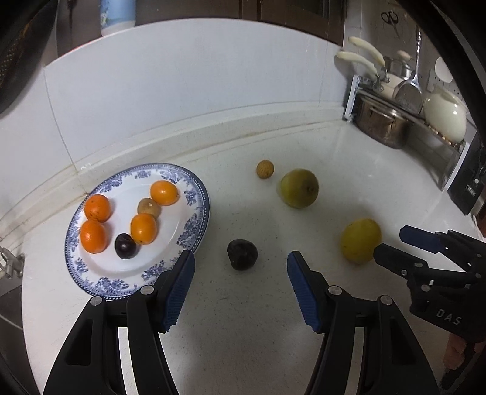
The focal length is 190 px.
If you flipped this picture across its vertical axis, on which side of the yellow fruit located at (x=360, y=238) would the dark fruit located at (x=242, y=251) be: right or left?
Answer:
right
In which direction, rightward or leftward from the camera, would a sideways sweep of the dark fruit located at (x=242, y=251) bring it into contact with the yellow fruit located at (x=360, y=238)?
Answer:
rightward
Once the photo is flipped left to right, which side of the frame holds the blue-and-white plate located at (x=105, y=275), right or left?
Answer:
right
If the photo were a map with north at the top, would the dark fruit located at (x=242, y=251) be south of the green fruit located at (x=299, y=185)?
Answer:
yes
